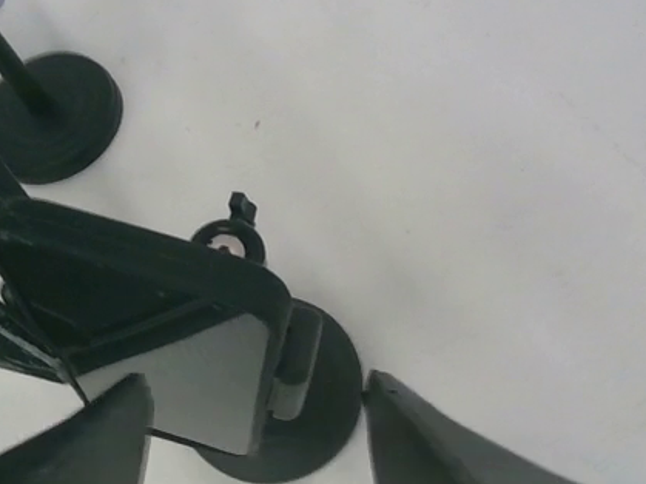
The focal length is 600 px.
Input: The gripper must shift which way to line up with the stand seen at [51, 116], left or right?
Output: left
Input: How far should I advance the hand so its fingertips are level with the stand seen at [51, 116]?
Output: approximately 312 millimeters
